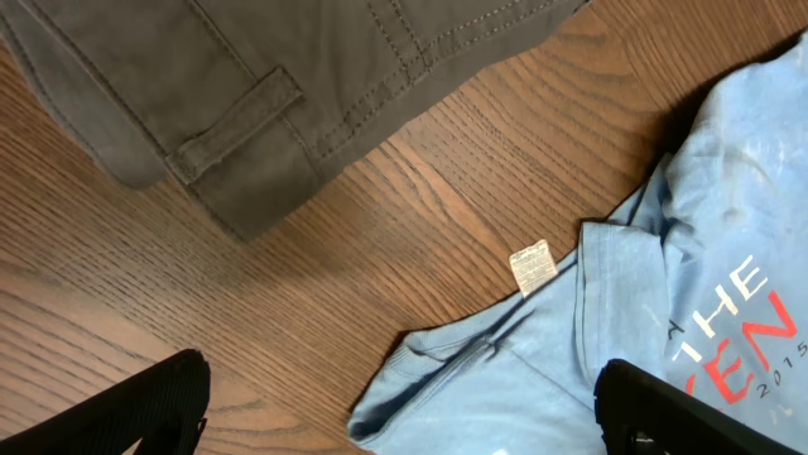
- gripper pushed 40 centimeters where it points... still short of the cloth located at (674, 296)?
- no
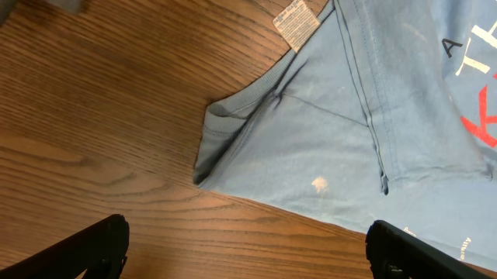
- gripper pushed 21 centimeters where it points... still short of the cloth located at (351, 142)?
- no
